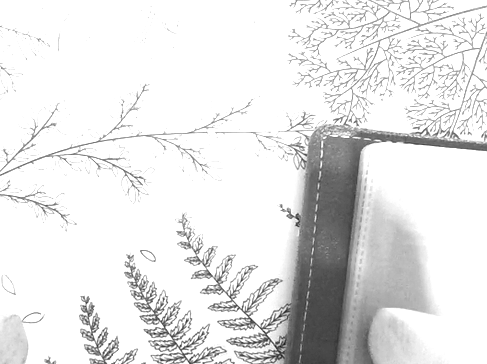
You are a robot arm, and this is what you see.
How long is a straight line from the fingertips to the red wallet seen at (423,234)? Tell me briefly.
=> About 62 mm.
